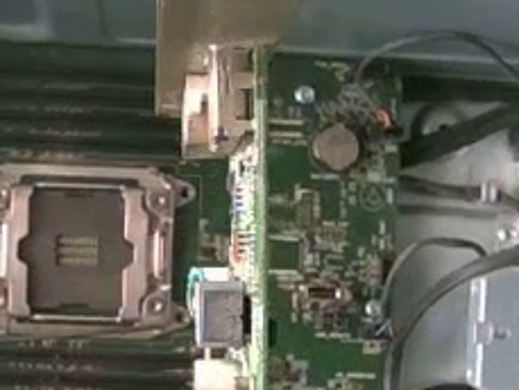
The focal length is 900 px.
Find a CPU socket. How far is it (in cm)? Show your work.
Pixel: (75, 236)
Edges: (74, 333), (80, 166)
Span in the image = √((80 − 74)² + (333 − 166)²) = 167 px
Actual span ≈ 7.5 cm
Depth = focal length × actual span / span in the image = 900 × 7.5 / 167 = 40.4 cm
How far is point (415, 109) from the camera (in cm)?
41.4
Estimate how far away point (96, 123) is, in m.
0.397
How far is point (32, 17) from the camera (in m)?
0.366
